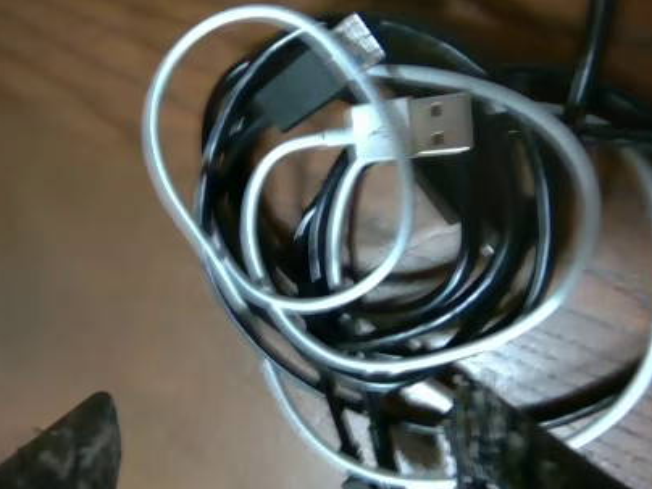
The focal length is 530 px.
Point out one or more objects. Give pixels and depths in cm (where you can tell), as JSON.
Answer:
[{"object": "white cable", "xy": [165, 139]}, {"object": "USB plug", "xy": [430, 121], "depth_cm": 11.5}]

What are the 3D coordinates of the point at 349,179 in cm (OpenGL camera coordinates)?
(0.6, 1.7, -14.0)

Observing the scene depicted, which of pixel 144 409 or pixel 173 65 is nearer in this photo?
pixel 173 65

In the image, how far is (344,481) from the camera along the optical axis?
0.172 meters

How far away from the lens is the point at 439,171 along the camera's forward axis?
0.438 ft

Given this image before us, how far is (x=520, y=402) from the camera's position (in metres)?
0.148

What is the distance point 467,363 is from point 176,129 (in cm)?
12.2

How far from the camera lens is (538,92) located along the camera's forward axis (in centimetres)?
12.4

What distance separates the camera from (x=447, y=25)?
0.130m

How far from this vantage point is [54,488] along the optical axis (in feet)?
0.201

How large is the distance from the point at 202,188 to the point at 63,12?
0.343 ft

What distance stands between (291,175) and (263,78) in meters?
0.035

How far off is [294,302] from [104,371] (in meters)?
0.145

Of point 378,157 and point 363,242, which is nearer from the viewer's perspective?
point 378,157

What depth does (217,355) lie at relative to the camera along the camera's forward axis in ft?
0.662

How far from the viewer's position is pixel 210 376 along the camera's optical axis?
0.207 meters

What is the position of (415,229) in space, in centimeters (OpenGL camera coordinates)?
(2.4, 0.4, -14.8)

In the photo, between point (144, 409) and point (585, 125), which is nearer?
point (585, 125)
